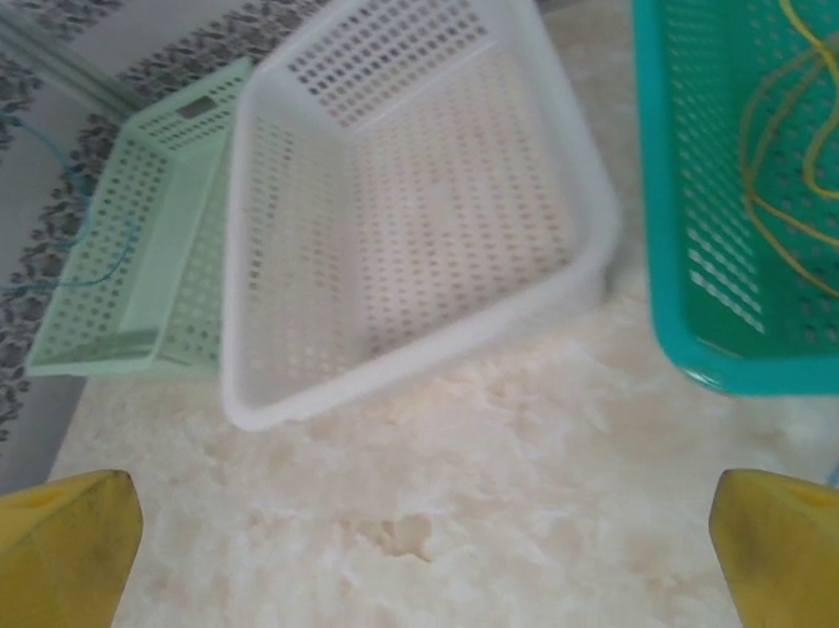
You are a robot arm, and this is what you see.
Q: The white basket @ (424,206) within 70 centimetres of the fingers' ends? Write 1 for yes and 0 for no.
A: 1
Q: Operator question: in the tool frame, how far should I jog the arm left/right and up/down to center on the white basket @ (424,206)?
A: right 0.003 metres, down 0.081 metres
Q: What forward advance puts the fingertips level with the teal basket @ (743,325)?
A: ~0.163 metres
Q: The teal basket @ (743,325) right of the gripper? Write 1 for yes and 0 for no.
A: 1
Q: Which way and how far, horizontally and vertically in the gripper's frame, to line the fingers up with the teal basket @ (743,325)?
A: right 0.148 metres, down 0.063 metres
